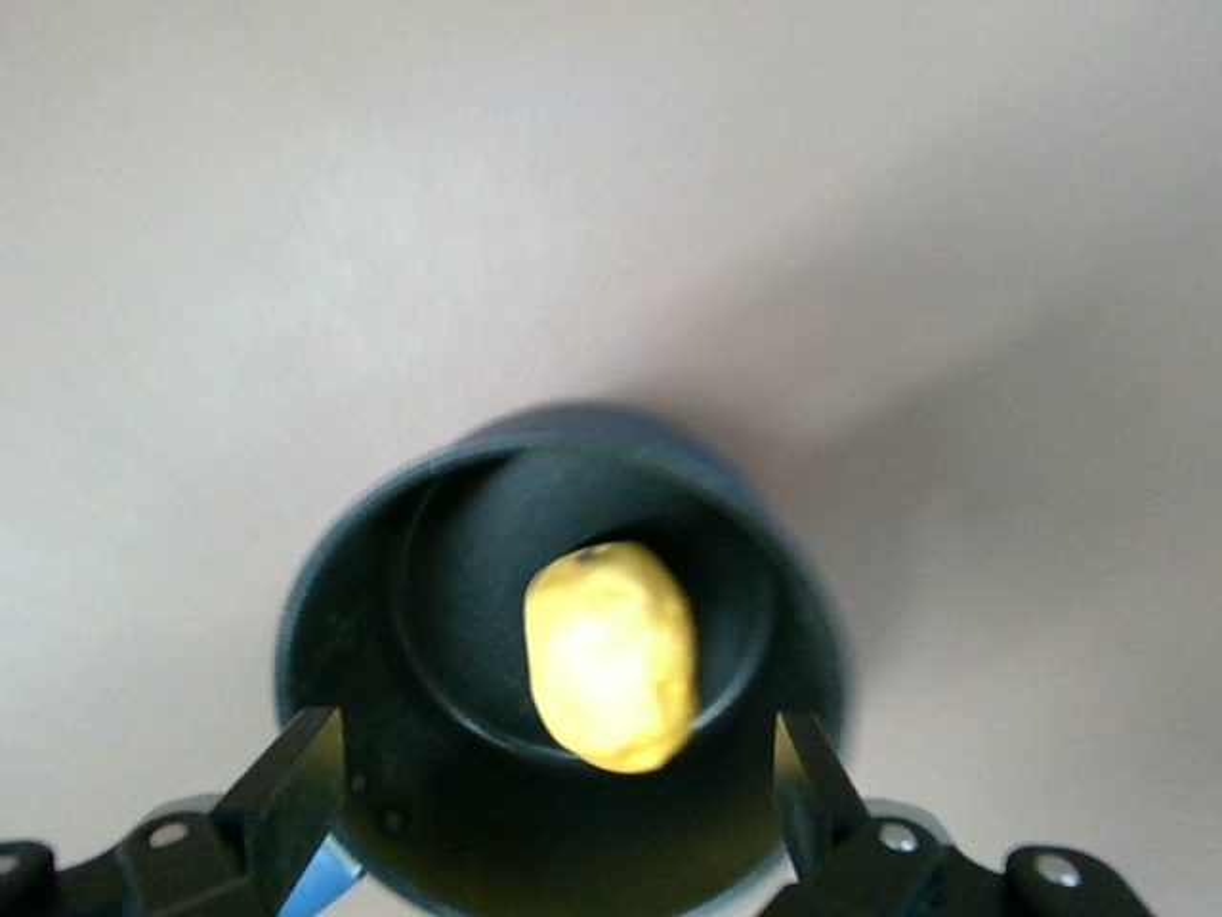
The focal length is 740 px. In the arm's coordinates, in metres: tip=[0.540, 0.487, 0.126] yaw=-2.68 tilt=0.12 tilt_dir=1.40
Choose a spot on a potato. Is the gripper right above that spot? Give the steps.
Potato: at (611, 656)
Spot straight below the gripper: (599, 587)
Error right in the picture ~ 0.004 m
Error up in the picture ~ -0.021 m
Picture right, in the arm's axes = (cos(yaw), sin(yaw)) = (cos(-2.68), sin(-2.68)) = (-0.895, -0.445)
Picture up, in the arm's axes = (-sin(yaw), cos(yaw)) = (0.445, -0.895)
Move = error right * picture right + error up * picture up = 0.004 * (-0.895, -0.445) + (-0.021) * (0.445, -0.895) = (-0.013, 0.017) m
New position = tip + move = (0.540, 0.487) + (-0.013, 0.017) = (0.527, 0.504) m
Length of the move = sqrt((-0.013)**2 + 0.017**2) = 0.021 m
Lined up (within 0.02 m)? 0.021 >= 0.02, so no
